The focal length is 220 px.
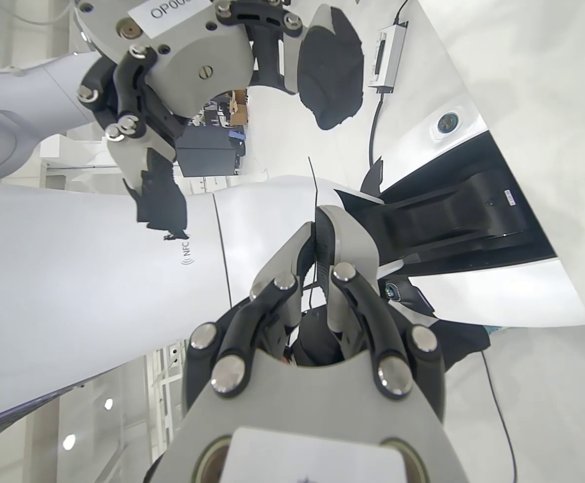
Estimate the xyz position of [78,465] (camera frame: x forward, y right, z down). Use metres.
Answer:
(4.308, -3.400, 3.566)

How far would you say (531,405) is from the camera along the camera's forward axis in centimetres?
74.2

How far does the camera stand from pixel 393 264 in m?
0.577

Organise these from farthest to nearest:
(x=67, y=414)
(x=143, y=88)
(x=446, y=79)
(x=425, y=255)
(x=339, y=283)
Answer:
(x=67, y=414) > (x=446, y=79) > (x=425, y=255) > (x=143, y=88) > (x=339, y=283)

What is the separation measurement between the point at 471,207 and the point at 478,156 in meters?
0.133

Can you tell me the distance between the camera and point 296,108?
6.629 ft

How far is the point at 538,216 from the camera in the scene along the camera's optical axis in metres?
0.170

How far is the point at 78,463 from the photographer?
4310 mm

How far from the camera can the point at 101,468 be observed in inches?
174.88

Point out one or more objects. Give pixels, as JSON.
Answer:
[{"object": "zip tie", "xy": [316, 197]}]

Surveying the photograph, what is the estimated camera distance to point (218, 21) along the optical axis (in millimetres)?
107

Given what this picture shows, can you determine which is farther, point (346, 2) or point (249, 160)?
point (249, 160)

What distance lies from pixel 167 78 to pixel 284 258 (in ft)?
0.360

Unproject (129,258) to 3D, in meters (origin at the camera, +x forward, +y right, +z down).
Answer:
(0.272, -0.181, 0.016)

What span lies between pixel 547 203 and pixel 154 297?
40.4cm

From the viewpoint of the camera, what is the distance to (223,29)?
0.107 meters

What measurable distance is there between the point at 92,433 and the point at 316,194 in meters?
6.185

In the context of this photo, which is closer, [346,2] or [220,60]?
[220,60]
